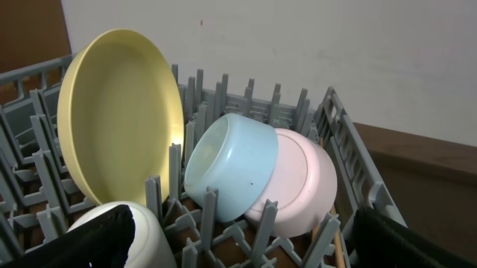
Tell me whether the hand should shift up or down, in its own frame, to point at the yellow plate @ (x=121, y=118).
Down.
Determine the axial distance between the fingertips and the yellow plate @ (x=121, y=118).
Approximately 15.5 centimetres.
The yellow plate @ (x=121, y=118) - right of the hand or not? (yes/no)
No.
